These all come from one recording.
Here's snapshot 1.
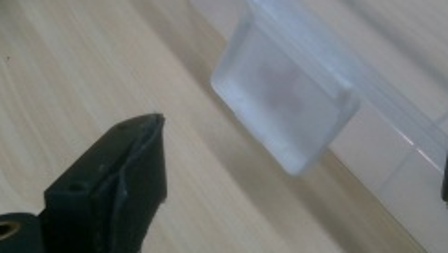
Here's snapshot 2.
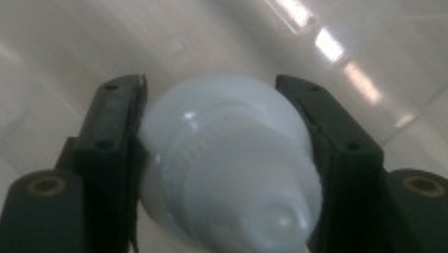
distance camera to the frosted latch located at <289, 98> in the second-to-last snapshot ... 18cm.
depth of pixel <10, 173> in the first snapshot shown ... 26cm.
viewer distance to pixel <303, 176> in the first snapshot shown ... 23cm.
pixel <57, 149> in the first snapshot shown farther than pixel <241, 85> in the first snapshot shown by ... 6cm.
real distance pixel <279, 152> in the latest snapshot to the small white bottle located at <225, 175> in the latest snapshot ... 1cm.
